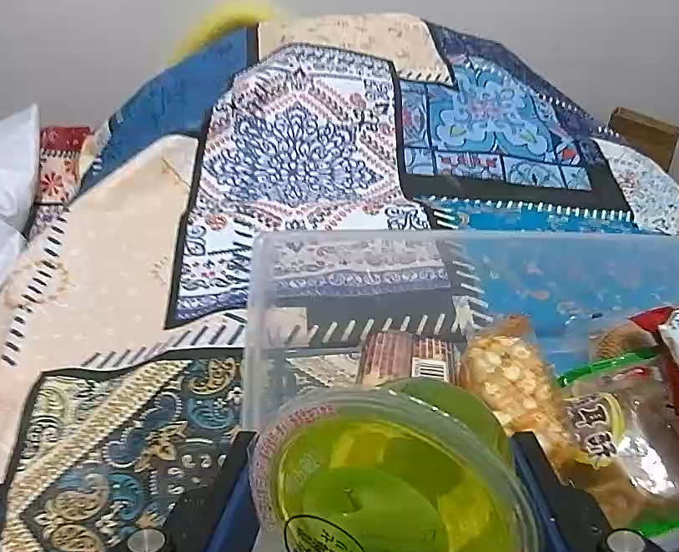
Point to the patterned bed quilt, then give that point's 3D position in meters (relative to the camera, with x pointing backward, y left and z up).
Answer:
[304, 140], at (-0.430, 0.031, 0.116)

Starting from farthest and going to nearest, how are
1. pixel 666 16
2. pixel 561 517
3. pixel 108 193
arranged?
pixel 666 16, pixel 108 193, pixel 561 517

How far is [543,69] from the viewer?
52.01 inches

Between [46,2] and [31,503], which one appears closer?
[31,503]

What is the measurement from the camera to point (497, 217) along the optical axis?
0.376m

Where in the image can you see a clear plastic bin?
(304,266)

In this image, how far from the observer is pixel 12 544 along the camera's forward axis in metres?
0.172

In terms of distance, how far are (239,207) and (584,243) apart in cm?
24.8

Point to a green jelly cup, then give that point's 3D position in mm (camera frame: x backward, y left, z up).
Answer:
(393,507), at (-83, -9, -40)

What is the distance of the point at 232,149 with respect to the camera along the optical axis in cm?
41.4

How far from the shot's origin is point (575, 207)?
1.436 feet

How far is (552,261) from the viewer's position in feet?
1.053

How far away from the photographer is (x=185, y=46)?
1223 millimetres

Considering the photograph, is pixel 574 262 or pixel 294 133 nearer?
pixel 574 262

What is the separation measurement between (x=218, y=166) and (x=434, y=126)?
0.203 meters

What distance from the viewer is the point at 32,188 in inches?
26.47

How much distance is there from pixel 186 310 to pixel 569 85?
1436 millimetres

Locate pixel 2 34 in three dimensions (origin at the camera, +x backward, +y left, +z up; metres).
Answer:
(-1.097, 0.959, 0.687)

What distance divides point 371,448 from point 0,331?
298mm

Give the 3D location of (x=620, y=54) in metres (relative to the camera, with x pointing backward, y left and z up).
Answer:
(-1.275, -0.822, 0.687)
